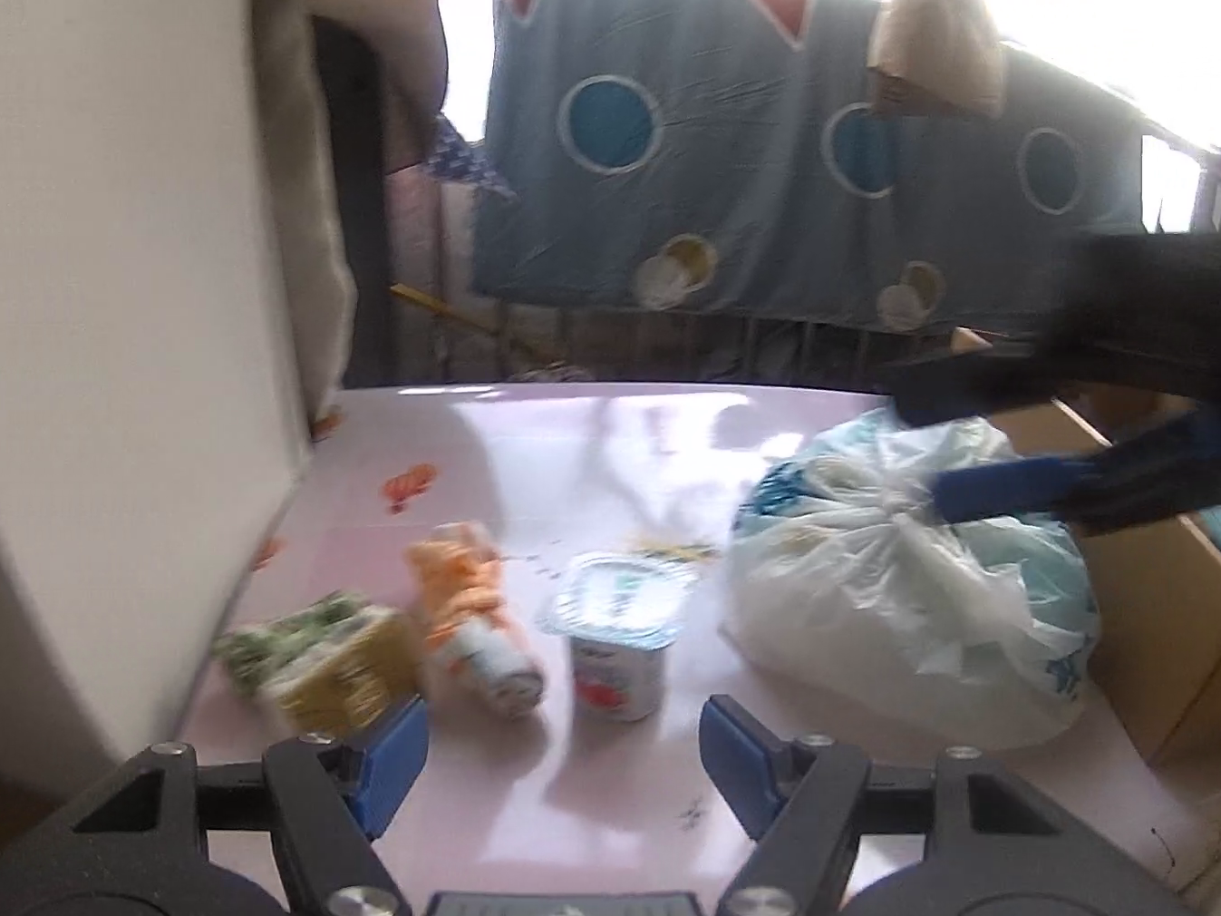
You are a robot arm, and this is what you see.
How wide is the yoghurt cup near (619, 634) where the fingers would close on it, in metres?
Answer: 0.057
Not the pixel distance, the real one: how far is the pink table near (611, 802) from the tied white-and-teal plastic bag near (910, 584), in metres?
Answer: 0.181
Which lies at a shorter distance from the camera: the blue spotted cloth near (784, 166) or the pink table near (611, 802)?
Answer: pink table
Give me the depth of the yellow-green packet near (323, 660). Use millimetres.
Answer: 287
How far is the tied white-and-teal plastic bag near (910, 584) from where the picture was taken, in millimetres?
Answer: 308
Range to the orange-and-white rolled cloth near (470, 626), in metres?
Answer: 0.339
